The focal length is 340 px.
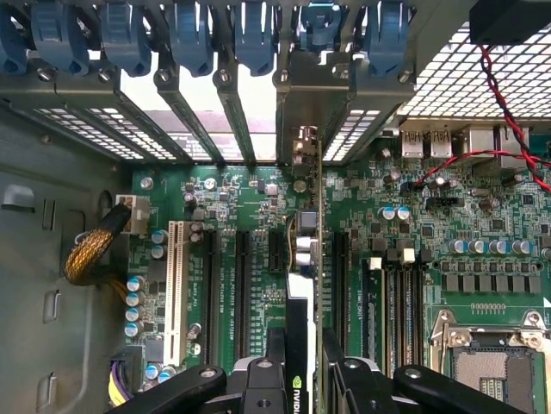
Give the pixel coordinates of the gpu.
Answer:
[320,259]

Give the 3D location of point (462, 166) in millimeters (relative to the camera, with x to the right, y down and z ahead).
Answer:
(123, -29, 220)

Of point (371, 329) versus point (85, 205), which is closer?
point (85, 205)

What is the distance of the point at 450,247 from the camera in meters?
0.217

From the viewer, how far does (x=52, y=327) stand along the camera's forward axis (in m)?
0.157

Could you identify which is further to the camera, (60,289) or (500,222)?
(500,222)

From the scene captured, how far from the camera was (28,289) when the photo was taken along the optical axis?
14.2 centimetres

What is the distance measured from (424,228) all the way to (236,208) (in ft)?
0.402

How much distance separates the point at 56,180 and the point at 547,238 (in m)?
0.288

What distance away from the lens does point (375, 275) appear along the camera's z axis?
0.215 metres

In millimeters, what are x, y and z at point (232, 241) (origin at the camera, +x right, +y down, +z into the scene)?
(-27, 19, 219)

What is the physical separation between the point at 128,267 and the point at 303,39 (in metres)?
0.175

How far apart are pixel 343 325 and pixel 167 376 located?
11.3cm

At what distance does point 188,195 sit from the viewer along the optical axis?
0.722ft

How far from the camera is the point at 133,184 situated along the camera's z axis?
0.224 metres

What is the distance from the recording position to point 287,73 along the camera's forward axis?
11.4cm

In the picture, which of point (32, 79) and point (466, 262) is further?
point (466, 262)

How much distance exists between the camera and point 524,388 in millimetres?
208
